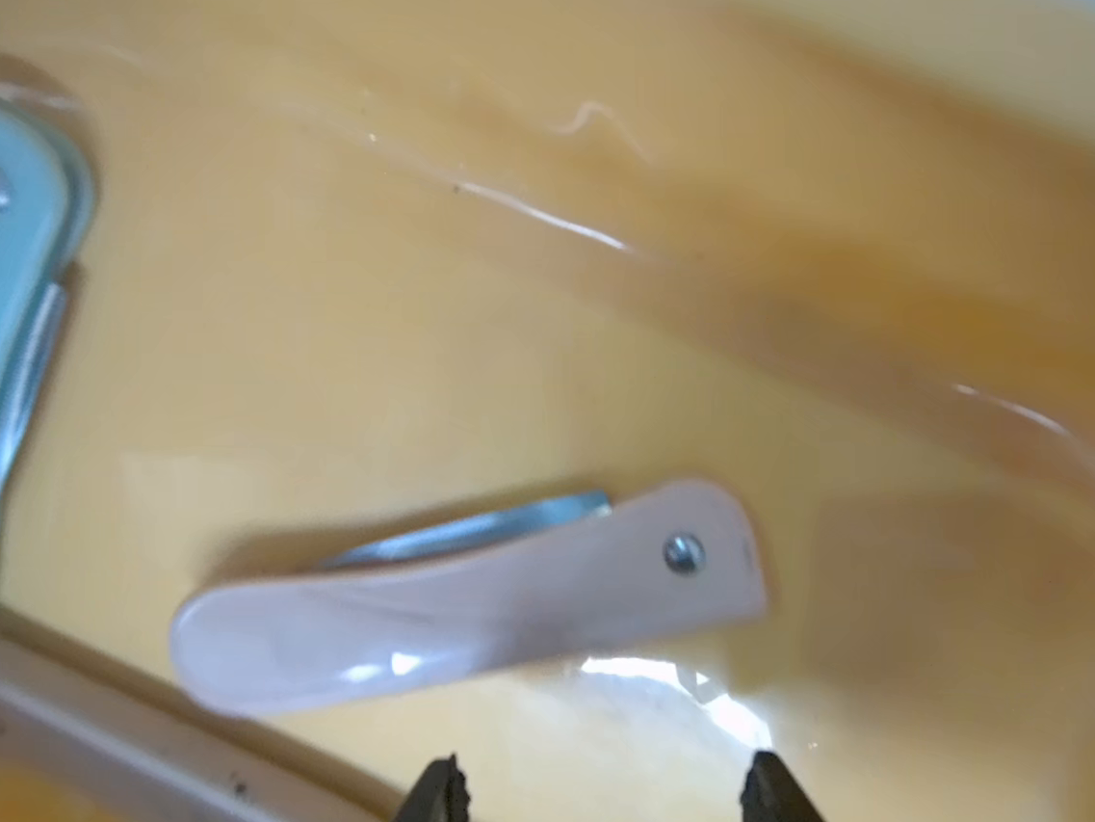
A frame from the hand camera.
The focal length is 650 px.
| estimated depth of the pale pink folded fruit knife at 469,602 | 4 in |
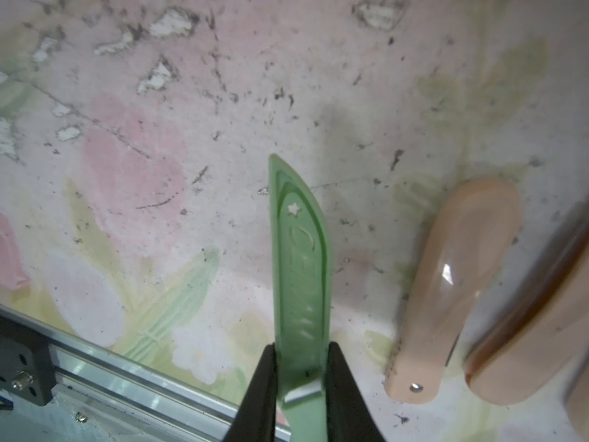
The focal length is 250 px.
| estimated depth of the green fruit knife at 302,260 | 3 in |
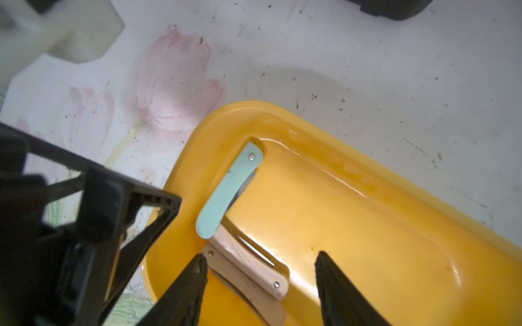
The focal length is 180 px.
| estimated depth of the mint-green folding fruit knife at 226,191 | 7 in |
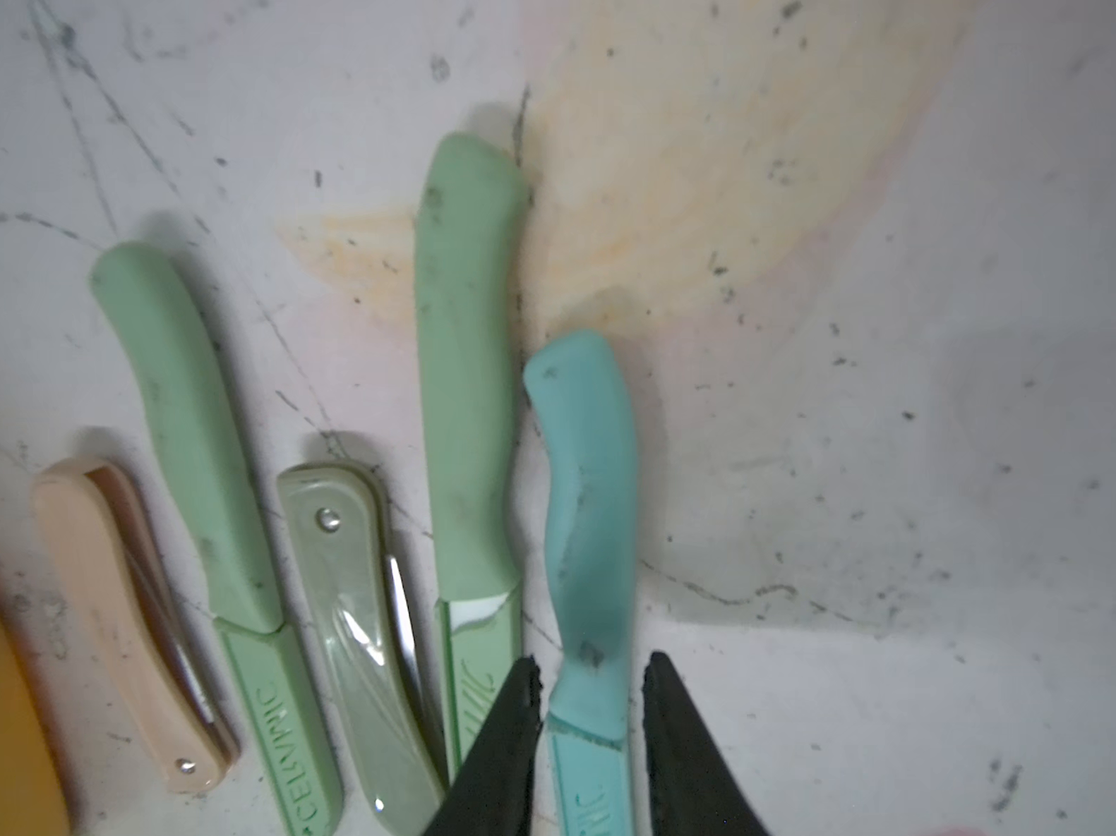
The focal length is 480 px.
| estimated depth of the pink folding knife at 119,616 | 5 in |
